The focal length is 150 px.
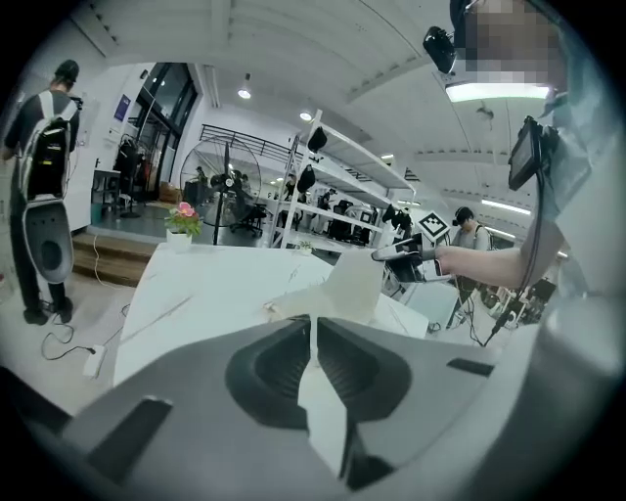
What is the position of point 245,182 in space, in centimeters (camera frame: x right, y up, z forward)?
(-65.2, 62.5, 129.8)

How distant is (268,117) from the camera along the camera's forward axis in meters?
5.404

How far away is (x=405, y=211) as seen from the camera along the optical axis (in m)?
2.120

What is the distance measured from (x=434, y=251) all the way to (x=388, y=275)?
2.552 metres

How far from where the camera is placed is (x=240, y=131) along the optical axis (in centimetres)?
524.5

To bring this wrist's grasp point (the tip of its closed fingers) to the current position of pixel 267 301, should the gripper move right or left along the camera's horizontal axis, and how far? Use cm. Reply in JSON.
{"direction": "left", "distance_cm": 10.9}

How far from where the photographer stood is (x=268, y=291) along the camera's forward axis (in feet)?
1.195

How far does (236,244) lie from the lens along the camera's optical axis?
2029 mm

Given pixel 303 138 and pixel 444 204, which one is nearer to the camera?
pixel 303 138

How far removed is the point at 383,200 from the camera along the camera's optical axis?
1.876 m

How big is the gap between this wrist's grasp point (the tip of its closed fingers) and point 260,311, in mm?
220

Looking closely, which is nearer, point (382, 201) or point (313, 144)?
point (313, 144)

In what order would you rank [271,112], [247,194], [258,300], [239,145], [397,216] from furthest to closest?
[271,112]
[397,216]
[247,194]
[239,145]
[258,300]

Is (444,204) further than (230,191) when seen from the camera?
Yes

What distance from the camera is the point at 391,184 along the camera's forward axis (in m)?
2.303

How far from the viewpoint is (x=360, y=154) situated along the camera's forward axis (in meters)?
1.605

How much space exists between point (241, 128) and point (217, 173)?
669.9cm

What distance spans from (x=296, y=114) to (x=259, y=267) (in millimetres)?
7358

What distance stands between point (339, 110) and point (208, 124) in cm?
651.3

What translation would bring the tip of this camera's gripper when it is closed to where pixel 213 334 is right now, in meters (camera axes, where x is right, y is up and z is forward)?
(-0.164, -0.085, 0.079)

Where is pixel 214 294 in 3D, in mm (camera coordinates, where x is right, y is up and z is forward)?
(-213, -103, 281)

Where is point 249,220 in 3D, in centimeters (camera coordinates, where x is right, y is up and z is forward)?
(-121.4, 51.1, 273.4)

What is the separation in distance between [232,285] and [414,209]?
6.686 meters

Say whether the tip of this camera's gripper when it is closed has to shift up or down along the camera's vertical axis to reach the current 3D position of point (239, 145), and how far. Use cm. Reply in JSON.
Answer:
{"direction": "up", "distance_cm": 95.0}

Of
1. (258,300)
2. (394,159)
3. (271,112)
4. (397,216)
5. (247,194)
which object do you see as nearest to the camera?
(258,300)

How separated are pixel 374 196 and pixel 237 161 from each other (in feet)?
5.430

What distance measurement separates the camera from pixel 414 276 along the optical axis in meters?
0.309
